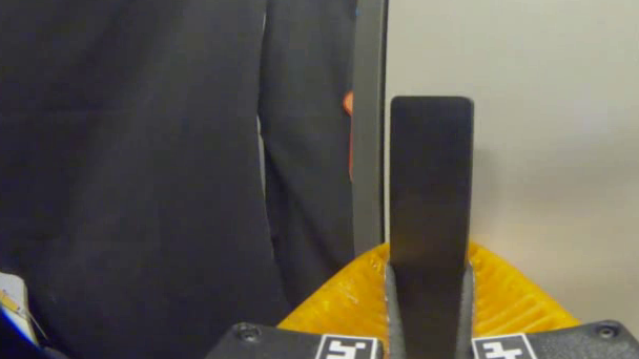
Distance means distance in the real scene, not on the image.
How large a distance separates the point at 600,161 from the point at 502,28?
77 mm

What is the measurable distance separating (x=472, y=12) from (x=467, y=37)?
1.4cm

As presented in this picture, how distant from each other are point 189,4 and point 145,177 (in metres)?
0.34

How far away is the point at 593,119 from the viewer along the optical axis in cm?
9.6

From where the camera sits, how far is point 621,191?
94 mm

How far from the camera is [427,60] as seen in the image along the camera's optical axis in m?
0.14

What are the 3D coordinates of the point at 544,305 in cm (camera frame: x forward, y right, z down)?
(7.6, 5.9, 4.6)

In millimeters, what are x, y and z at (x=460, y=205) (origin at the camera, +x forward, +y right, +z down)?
(110, 48, 11)

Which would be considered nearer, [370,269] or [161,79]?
[370,269]

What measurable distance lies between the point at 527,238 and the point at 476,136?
0.187 ft

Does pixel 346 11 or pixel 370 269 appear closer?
pixel 370 269

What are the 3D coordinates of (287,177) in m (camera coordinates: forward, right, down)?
(0.934, -0.089, -0.003)

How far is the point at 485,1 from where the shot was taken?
4.53 inches

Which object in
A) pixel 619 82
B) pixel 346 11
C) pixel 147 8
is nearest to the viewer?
pixel 619 82

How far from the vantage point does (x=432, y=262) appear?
0.12 metres

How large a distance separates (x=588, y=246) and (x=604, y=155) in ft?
0.15

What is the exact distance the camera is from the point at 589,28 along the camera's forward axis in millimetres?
87

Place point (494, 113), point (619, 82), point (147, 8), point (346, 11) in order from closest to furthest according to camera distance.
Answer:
point (619, 82)
point (494, 113)
point (147, 8)
point (346, 11)

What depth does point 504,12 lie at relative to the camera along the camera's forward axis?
0.11m

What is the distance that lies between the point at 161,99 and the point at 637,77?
60.9cm

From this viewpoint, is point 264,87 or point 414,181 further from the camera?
point 264,87

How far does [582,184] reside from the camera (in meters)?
0.10

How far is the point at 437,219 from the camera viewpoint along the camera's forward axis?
0.12 metres
